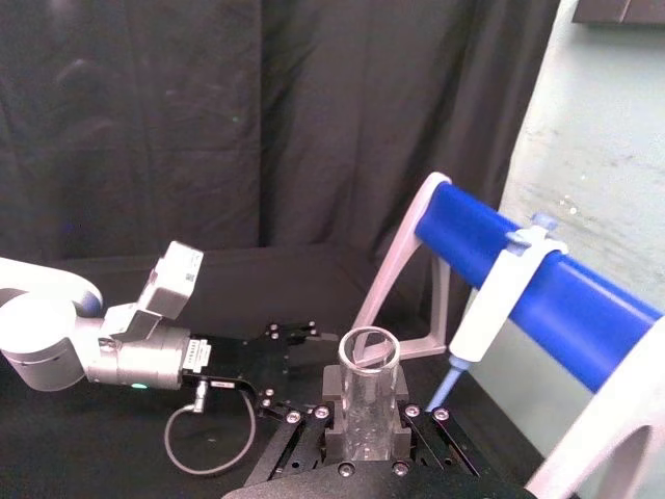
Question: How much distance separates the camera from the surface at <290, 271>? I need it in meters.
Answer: The surface at <290, 271> sits about 0.764 meters away.

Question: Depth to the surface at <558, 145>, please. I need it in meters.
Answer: Close to 0.744 meters.

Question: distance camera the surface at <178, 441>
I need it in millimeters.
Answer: Close to 429 millimeters.

